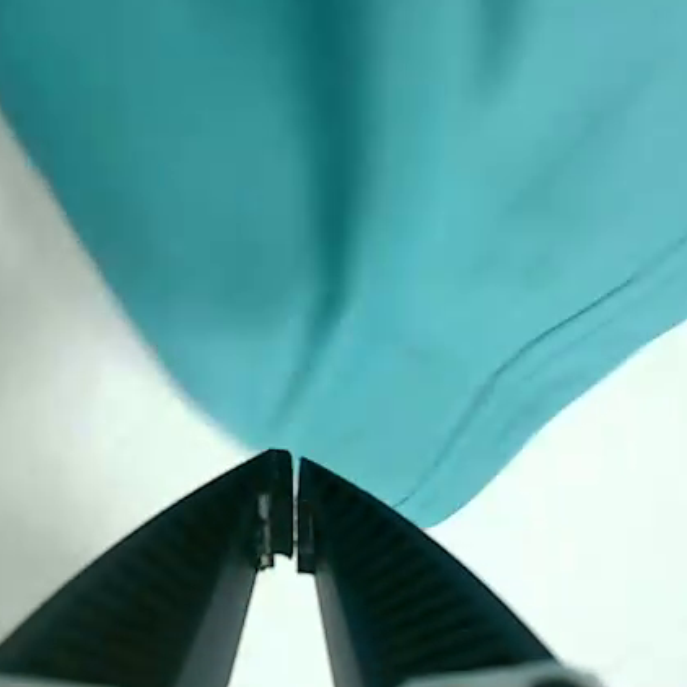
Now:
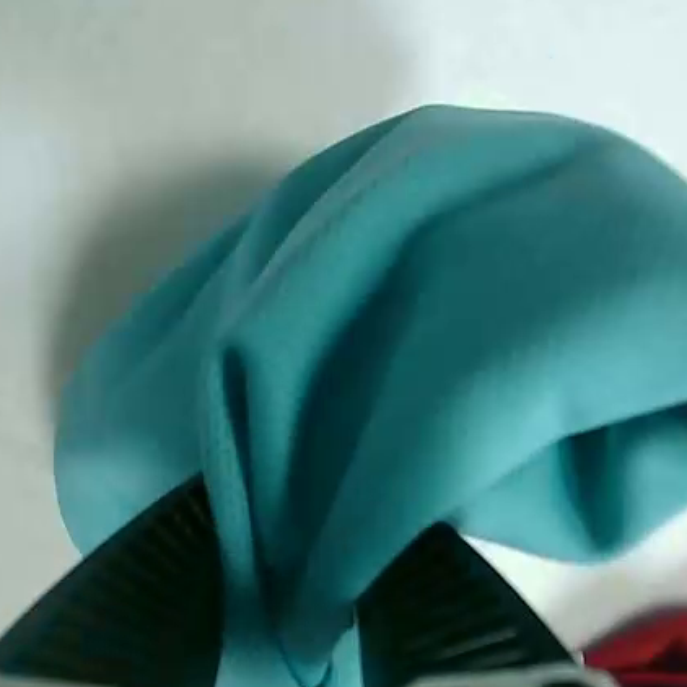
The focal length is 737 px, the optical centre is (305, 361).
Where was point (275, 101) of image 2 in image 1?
out of view
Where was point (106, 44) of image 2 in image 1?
out of view
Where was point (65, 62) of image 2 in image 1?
out of view
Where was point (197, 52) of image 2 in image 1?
out of view
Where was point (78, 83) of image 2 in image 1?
out of view
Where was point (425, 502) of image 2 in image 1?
moved
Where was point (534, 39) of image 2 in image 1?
out of view
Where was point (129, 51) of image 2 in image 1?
out of view
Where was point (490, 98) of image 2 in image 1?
out of view
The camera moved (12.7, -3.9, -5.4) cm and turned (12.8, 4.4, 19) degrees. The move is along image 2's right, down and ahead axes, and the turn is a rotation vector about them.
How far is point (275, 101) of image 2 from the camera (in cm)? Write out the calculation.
Match in image 1: out of view, so can't triangulate
Depth ≈ 22.1 cm
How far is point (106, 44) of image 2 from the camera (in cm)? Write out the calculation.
Match in image 1: out of view, so can't triangulate
Depth ≈ 21.1 cm
